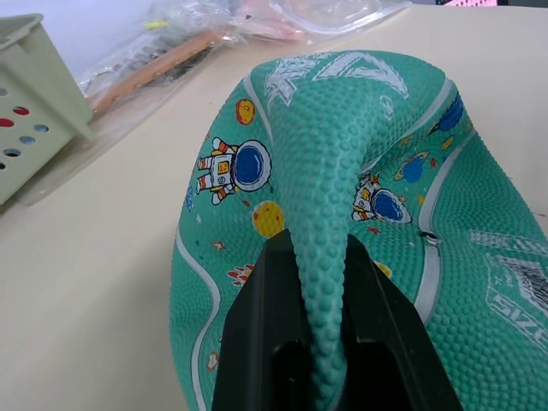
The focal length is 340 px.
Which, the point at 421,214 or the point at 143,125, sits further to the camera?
the point at 143,125

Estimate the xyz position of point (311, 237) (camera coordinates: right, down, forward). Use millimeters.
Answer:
(7, 6, 61)

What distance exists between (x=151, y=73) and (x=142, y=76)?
0.01 metres

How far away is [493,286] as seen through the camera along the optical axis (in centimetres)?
9.7

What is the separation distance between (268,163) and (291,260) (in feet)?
0.16

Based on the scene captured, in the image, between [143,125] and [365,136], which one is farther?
[143,125]

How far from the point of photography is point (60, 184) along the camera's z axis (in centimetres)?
33.5

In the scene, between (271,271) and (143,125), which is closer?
(271,271)

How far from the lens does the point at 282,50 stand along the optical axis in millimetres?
478

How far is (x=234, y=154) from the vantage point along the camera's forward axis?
0.389 ft

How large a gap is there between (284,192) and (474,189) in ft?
0.38

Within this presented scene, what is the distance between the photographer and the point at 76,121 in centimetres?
35.1

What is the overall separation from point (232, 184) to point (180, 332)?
61 mm

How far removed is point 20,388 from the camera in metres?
0.20

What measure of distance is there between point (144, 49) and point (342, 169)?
554mm

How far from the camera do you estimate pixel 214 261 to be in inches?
4.97

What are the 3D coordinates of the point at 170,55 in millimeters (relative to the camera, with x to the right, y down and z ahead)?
(-146, -210, 478)

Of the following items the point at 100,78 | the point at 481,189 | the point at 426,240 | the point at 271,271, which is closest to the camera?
the point at 271,271

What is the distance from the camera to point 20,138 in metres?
0.31

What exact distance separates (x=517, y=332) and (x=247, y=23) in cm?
51.1

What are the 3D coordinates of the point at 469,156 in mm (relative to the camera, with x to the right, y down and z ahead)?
(88, -21, 152)

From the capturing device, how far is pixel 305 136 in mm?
69

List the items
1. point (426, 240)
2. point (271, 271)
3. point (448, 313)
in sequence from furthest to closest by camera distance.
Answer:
1. point (426, 240)
2. point (448, 313)
3. point (271, 271)
